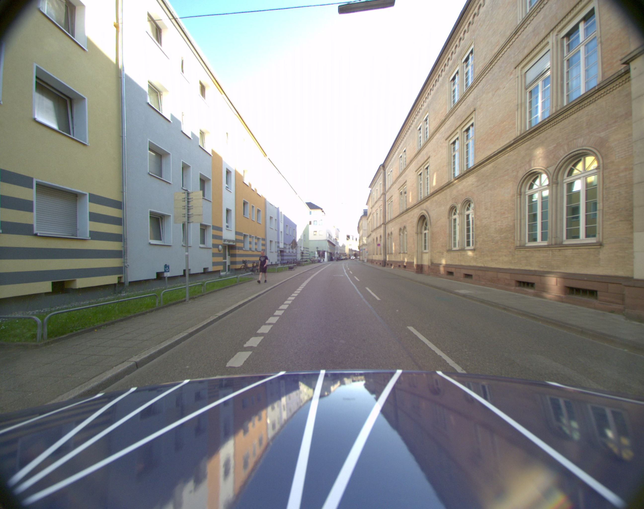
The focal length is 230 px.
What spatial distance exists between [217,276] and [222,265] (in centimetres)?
75

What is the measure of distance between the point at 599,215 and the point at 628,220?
61 cm

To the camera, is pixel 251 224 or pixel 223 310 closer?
pixel 223 310

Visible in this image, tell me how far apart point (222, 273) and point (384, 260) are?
70.7 ft

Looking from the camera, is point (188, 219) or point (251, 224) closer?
point (188, 219)

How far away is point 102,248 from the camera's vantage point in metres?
7.14

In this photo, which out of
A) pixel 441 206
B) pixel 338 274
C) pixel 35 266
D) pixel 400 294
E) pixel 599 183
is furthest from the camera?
pixel 338 274

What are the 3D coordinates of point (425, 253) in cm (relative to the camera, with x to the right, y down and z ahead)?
(844, -31, 1866)

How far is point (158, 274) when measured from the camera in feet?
30.9

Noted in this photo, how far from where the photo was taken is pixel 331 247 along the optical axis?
246 ft

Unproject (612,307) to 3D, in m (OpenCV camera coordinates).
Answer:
(7.25, 1.25, 5.66)

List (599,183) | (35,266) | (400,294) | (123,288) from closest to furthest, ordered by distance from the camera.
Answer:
(35,266)
(599,183)
(123,288)
(400,294)

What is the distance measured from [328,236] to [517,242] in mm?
60212

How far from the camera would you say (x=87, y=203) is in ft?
21.9

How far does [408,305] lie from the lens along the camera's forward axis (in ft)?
25.0

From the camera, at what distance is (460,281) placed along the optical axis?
41.2 ft

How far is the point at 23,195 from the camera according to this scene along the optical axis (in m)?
5.22

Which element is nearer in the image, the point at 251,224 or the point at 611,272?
the point at 611,272

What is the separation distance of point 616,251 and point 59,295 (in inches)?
581

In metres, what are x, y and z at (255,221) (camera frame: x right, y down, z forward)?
(-6.25, -3.24, 20.92)

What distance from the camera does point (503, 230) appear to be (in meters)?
9.46

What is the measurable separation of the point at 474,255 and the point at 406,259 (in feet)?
36.2

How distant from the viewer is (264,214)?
77.4ft
